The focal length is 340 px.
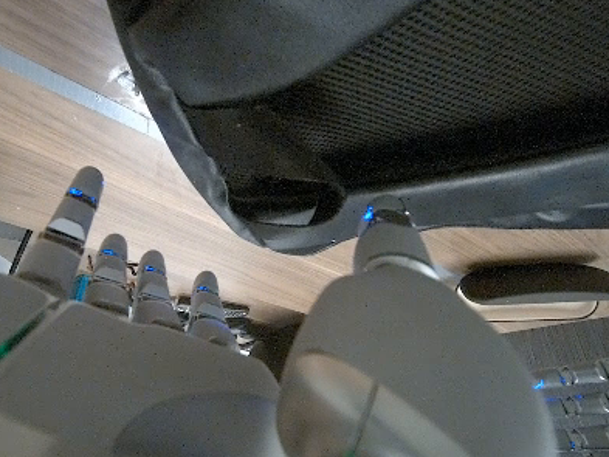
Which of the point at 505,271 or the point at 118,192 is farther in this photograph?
the point at 505,271

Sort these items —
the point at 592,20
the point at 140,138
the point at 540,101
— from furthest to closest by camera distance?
the point at 140,138 > the point at 540,101 > the point at 592,20

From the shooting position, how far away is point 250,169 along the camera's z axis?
166 millimetres

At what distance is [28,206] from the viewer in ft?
1.163

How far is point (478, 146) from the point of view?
205 mm

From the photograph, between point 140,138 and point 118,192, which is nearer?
point 140,138

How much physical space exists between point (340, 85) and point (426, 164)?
65 millimetres

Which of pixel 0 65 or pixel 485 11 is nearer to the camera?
pixel 485 11

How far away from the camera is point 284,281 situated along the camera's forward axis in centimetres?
55.7

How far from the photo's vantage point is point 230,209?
0.673ft

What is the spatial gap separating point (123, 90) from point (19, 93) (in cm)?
8.6

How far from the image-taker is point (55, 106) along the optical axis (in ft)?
0.815

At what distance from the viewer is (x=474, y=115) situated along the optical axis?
0.624 ft

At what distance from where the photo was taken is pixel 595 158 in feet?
0.620

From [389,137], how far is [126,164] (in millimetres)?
245

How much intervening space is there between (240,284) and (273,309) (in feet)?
0.746

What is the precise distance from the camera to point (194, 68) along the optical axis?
5.18 inches

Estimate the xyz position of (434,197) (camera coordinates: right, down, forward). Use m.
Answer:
(0.066, -0.015, 0.200)

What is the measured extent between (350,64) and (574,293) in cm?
44.9

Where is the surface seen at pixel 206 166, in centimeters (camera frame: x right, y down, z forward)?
(-5.5, -3.2, 18.6)

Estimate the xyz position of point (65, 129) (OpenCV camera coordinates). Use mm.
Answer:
(-207, -81, 267)

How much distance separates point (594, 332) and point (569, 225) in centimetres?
180.3

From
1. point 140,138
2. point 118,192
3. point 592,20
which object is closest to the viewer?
point 592,20
